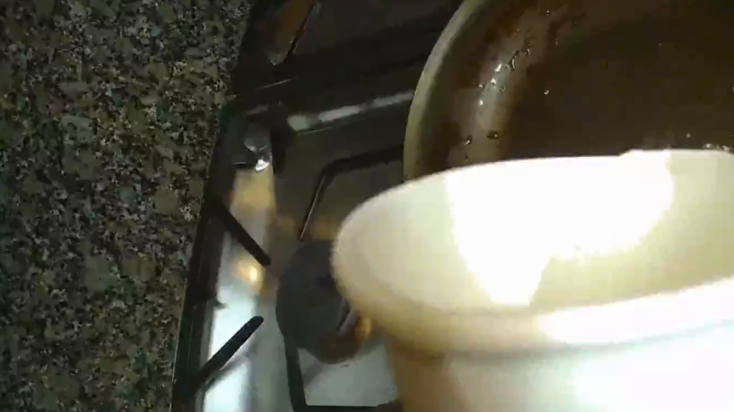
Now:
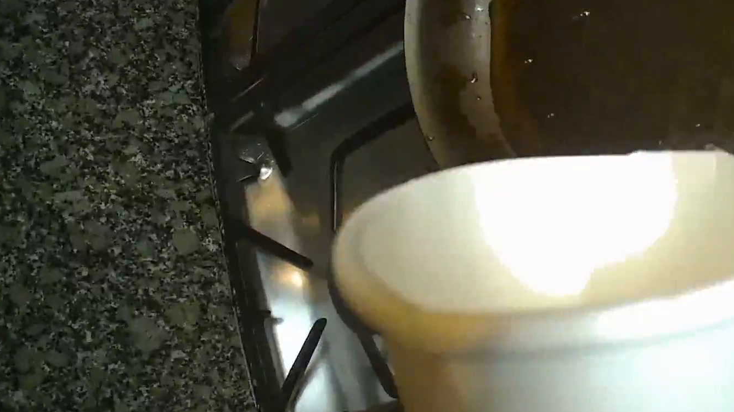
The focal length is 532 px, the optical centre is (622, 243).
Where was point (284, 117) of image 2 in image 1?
[297, 120]
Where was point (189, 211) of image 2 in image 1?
[179, 176]
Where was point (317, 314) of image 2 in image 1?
[257, 311]
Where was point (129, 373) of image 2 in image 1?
[69, 304]
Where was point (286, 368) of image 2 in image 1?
[210, 353]
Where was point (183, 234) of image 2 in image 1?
[166, 195]
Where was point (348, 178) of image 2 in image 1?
[330, 194]
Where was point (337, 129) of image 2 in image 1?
[338, 146]
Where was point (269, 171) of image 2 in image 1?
[264, 164]
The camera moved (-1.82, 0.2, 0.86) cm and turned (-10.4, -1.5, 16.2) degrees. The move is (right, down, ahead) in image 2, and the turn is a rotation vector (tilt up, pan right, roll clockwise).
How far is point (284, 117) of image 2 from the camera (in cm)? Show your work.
In image 1: (297, 120)
Lens distortion: too large to triangulate
Depth ≈ 34.2 cm
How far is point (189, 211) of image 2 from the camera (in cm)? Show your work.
In image 1: (179, 176)
Lens distortion: too large to triangulate
Depth ≈ 40.0 cm
